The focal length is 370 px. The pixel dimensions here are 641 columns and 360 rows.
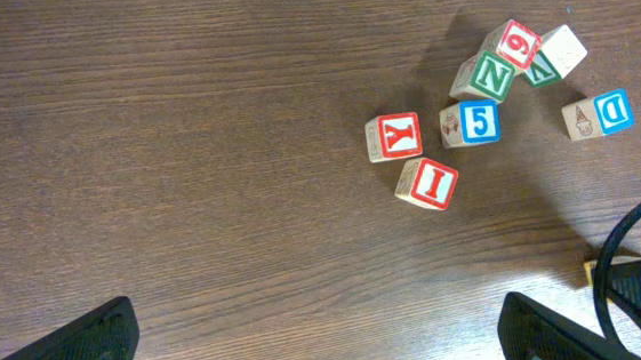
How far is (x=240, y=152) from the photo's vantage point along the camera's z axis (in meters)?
0.274

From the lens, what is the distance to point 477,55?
27.9 centimetres

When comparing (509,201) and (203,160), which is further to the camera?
(509,201)

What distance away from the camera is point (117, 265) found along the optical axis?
257 millimetres

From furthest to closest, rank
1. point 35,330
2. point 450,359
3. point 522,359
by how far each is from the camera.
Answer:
point 450,359 → point 35,330 → point 522,359

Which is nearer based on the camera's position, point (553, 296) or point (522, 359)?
point (522, 359)

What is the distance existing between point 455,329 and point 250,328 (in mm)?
162

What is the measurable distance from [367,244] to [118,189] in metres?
0.185

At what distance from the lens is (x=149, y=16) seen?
268 mm

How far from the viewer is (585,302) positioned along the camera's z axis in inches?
12.37

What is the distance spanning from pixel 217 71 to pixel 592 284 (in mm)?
355

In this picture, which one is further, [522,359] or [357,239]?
[357,239]

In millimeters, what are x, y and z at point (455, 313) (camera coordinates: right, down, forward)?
(108, 107, 295)

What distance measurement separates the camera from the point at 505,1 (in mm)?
314

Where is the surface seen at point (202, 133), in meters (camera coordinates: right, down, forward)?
(-0.086, -0.034, 0.271)

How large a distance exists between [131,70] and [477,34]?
272 millimetres

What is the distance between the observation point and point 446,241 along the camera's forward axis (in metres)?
0.296

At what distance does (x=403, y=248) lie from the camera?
11.44 inches

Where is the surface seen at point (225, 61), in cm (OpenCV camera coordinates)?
(-7.0, -8.8, 27.5)

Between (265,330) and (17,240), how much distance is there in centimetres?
18.0

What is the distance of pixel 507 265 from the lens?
304mm

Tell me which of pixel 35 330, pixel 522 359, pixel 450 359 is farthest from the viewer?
pixel 450 359

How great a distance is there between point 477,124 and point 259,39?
6.81 inches
